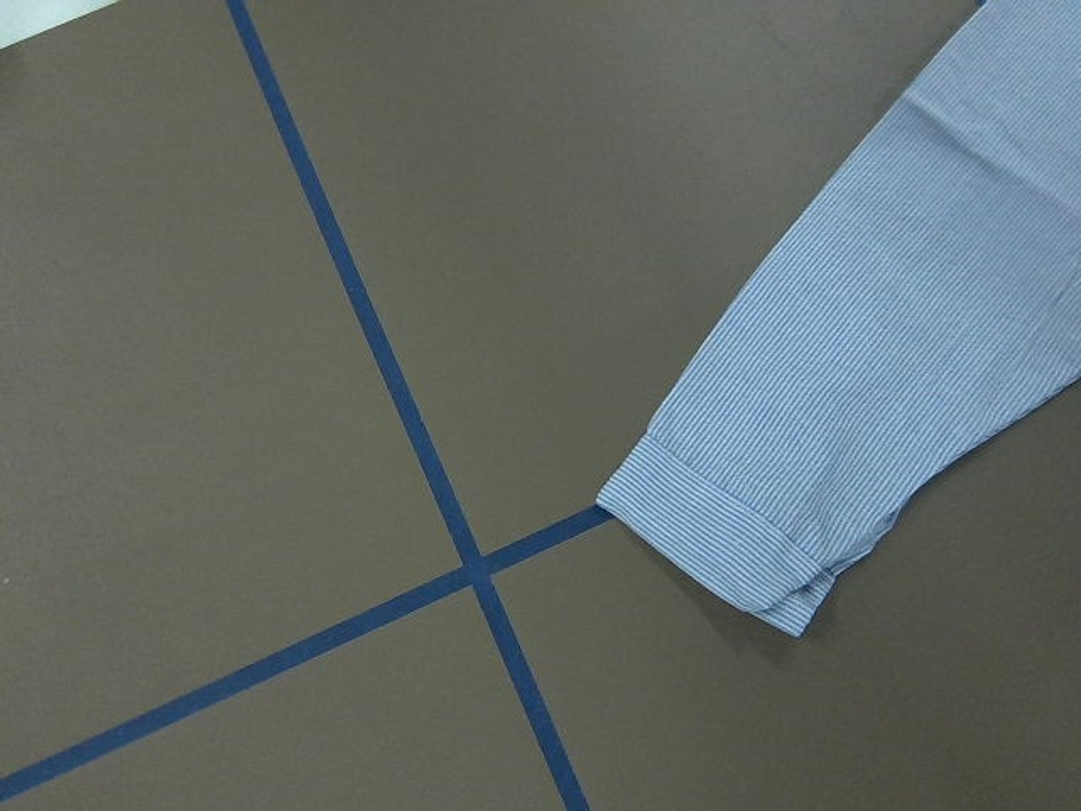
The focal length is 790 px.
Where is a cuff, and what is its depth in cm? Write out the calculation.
Position in the image: (684, 516)
Opposite edges: (621, 467), (812, 611)
Span in pixels = √((812 − 621)² + (611 − 467)²) = 239 px
Real span ≈ 11.3 cm
Distance from the camera = focal length × real span ÷ span in pixels = 790 × 11.3 ÷ 239 = 37.4 cm
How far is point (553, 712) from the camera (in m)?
0.37
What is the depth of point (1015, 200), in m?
0.42
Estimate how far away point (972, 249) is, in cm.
41.9
